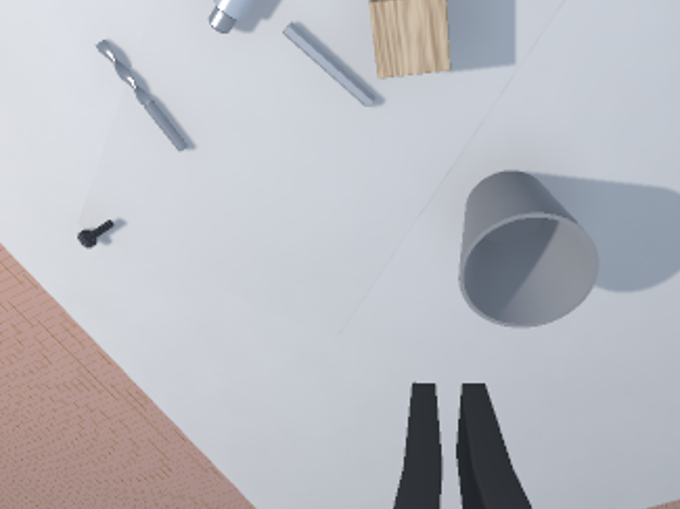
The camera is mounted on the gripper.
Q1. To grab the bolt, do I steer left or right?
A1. left

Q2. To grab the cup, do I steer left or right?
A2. right

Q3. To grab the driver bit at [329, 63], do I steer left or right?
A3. left

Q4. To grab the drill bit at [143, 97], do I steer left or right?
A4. left

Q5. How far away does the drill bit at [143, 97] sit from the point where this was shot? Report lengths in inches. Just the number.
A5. 17

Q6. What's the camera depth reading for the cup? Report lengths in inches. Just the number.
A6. 19

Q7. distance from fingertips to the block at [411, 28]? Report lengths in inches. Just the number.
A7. 11

